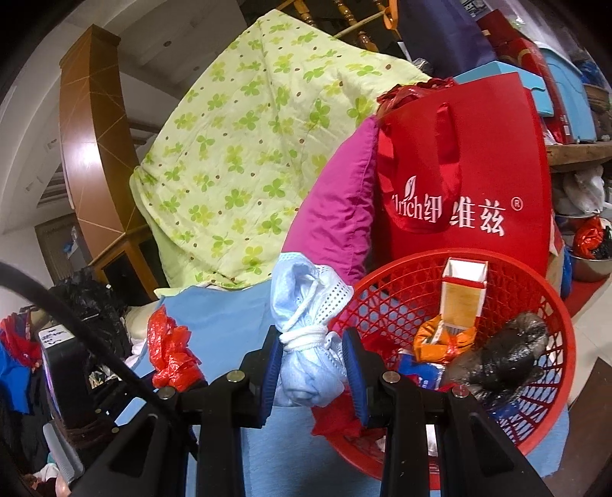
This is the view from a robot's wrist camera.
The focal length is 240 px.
If I'm looking through this camera, how far away is the surface at <145, 116>?
A) 226.6 centimetres B) 116.6 centimetres
A)
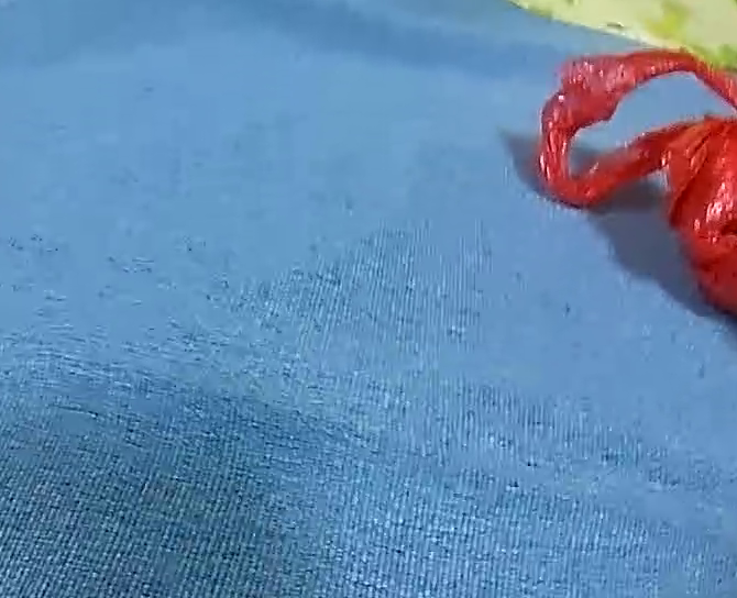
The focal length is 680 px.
If I'm looking through this camera, how far away is the blue cloth at pixel <186, 392>?
A) 27.1 centimetres B) 14.1 centimetres C) 7.4 centimetres
B)
